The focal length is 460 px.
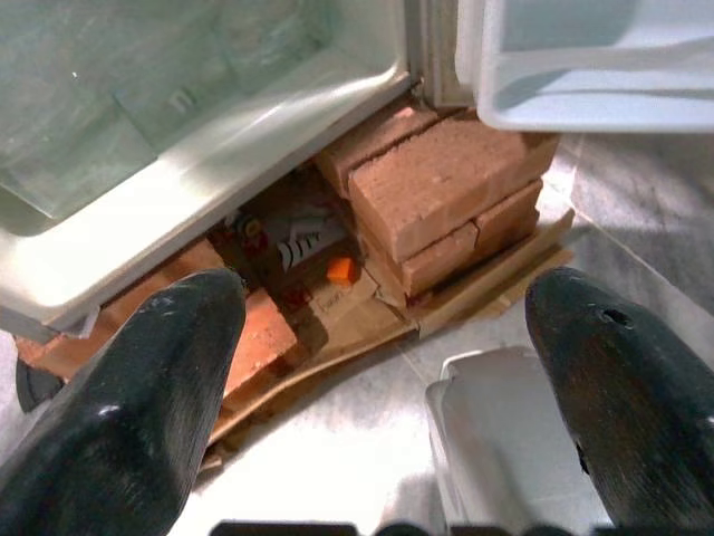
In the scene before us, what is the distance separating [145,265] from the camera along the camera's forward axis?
42.4cm

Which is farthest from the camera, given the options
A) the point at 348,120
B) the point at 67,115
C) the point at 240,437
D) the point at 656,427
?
the point at 240,437

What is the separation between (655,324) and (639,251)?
2.087 feet

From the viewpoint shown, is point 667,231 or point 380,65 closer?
point 380,65

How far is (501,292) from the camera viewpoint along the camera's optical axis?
1.946ft

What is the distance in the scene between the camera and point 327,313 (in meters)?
0.615

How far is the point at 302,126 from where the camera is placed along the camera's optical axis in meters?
0.445

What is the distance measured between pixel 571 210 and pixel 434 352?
247 millimetres

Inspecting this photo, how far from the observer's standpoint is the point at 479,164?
0.455 metres

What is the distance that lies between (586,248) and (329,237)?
0.362 metres

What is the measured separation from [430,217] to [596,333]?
384 millimetres

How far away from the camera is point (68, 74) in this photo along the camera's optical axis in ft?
1.173

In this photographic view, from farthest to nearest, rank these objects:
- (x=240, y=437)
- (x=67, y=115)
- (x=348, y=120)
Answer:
(x=240, y=437), (x=348, y=120), (x=67, y=115)

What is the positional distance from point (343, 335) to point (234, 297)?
1.675ft

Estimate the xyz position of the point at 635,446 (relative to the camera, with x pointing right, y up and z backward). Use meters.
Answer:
(0.041, -0.026, -0.065)

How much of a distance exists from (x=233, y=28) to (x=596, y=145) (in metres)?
0.559

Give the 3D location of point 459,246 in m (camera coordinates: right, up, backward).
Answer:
(0.113, 0.024, -0.510)

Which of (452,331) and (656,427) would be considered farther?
(452,331)

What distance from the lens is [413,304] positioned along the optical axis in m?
0.567

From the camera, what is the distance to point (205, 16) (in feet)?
1.300

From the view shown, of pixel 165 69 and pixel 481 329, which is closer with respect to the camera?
pixel 165 69

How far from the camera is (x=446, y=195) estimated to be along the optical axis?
44.8 centimetres

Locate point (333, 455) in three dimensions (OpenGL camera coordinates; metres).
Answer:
(-0.032, -0.229, -0.548)
